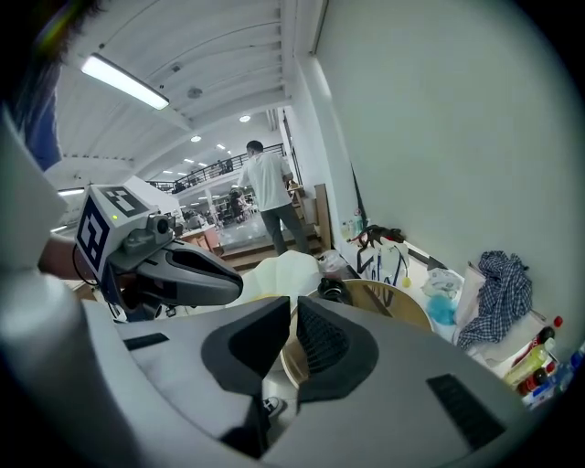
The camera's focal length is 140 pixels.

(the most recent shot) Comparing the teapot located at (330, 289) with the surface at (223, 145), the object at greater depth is the surface at (223, 145).
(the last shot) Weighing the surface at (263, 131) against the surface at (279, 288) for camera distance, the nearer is the surface at (279, 288).
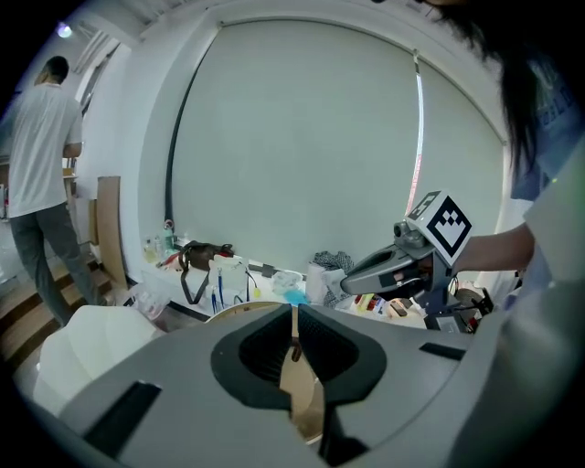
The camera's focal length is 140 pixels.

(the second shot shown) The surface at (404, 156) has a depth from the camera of 63 centimetres.
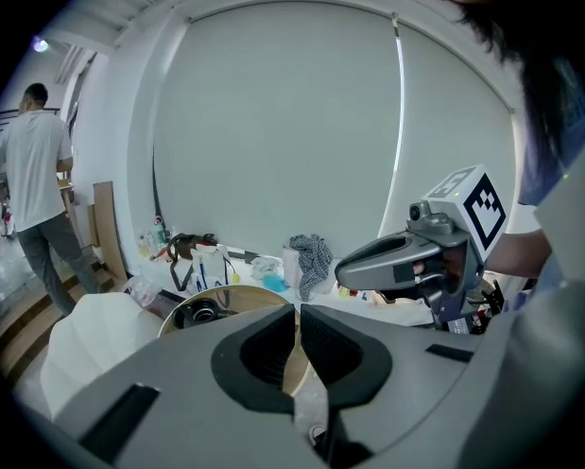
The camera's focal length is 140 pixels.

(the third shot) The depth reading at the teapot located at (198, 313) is 34 centimetres.
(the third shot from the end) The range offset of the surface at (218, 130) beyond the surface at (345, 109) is 417 centimetres.
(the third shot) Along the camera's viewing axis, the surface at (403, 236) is 15 centimetres out.
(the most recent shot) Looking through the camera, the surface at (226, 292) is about 79 centimetres away.
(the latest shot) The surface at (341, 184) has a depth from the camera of 72 centimetres.
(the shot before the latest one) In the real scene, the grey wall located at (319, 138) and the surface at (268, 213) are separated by 52 centimetres, point to point.
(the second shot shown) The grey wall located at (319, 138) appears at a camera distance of 66 centimetres.
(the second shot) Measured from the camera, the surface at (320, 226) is 80 centimetres away.
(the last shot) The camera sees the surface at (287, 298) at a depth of 80 centimetres.
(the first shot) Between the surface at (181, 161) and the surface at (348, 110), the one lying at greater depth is the surface at (181, 161).
